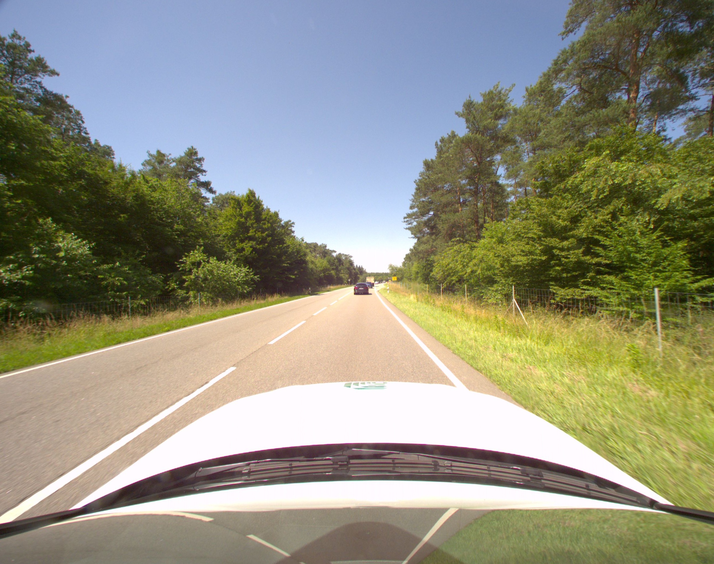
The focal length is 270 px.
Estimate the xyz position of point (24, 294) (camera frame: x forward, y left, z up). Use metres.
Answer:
(11.12, 14.04, -0.56)

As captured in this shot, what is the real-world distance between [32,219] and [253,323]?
40.7 feet

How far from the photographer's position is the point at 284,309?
632 inches

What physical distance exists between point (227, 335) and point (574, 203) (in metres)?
16.2

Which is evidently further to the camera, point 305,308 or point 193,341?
point 305,308

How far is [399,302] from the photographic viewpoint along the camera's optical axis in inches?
721

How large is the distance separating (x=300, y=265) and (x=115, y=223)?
26284mm

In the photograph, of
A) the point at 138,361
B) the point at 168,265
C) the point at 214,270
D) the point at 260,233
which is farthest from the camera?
the point at 260,233

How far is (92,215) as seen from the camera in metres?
20.1

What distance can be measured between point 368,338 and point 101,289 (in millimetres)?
14402

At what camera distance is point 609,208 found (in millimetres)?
10879

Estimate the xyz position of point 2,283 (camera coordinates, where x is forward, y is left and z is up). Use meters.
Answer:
(9.44, 12.70, -0.12)

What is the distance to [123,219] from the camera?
65.0 feet

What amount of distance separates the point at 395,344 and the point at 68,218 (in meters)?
19.0

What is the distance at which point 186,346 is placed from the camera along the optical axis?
669 centimetres

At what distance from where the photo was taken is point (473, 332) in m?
7.27

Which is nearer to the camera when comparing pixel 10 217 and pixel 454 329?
pixel 454 329

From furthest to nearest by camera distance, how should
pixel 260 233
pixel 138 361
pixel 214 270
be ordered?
pixel 260 233
pixel 214 270
pixel 138 361

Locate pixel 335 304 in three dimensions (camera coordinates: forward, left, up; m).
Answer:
(18.94, 1.88, -1.68)

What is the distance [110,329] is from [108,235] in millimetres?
12924

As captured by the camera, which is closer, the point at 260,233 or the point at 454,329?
the point at 454,329

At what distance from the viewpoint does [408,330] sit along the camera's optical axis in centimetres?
837

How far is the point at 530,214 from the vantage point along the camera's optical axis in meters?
15.1
